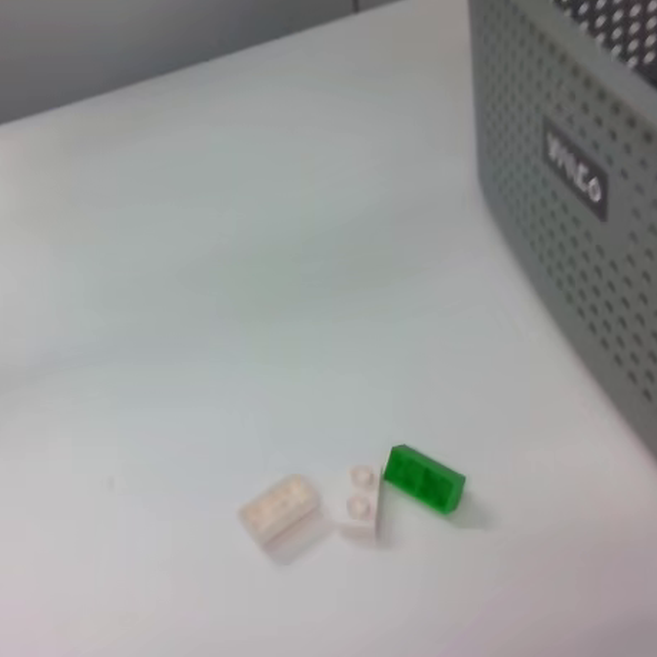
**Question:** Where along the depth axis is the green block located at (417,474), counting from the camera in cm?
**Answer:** 36.8

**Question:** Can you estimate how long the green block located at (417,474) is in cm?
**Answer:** 3.4

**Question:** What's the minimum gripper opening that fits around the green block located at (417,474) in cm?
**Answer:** 1.7

